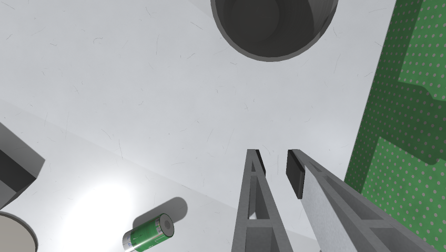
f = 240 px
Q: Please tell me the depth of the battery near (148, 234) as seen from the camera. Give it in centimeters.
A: Around 31.2 centimeters.
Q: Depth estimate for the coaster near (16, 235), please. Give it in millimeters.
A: Around 349 millimeters.
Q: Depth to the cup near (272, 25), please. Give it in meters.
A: Around 0.258 meters.
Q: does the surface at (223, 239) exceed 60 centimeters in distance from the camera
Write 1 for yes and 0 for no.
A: 0
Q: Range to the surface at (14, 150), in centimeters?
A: Around 31.2 centimeters.
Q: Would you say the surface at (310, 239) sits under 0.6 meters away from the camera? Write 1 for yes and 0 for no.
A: 1
